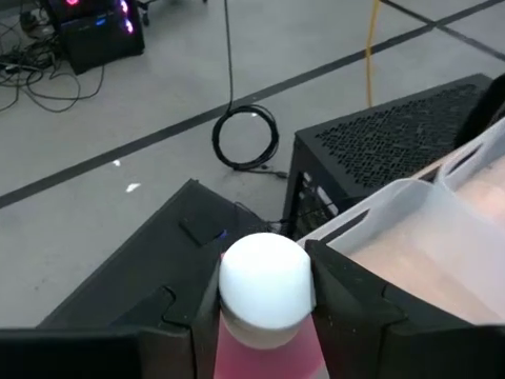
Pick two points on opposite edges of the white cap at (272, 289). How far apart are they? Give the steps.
Actual span: about 2.4 cm
Opposite edges: (220, 293), (312, 287)
Span in the image = sqrt((312 - 220)^2 + (293 - 287)^2) = 92 px
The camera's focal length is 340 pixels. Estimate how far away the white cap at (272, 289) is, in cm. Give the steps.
Depth = focal length * actual span / span in the image = 340 * 2.4 / 92 = 8.9 cm
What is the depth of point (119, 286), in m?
0.68
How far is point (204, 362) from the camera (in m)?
0.07
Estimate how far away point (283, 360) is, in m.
0.10
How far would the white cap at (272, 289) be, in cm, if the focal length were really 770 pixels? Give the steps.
Depth = focal length * actual span / span in the image = 770 * 2.4 / 92 = 20.1 cm
